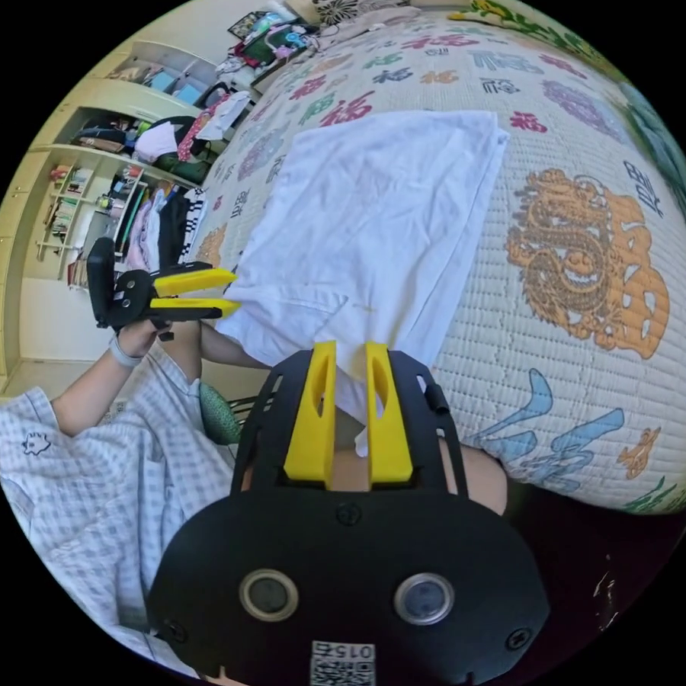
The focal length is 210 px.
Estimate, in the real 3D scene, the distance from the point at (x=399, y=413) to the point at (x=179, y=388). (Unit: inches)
21.0 inches
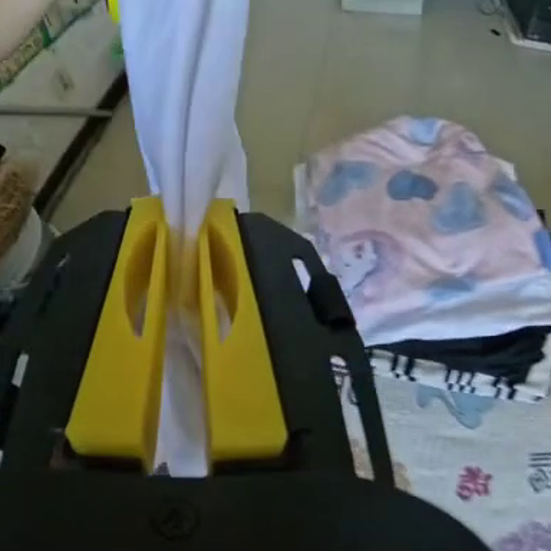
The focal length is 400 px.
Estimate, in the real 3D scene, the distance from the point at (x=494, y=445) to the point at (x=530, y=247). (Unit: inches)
9.2 inches
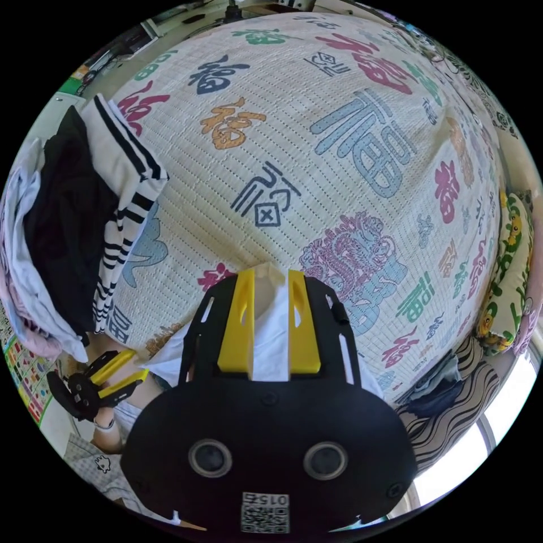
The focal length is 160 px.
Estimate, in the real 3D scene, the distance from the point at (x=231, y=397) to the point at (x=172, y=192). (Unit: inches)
8.5 inches
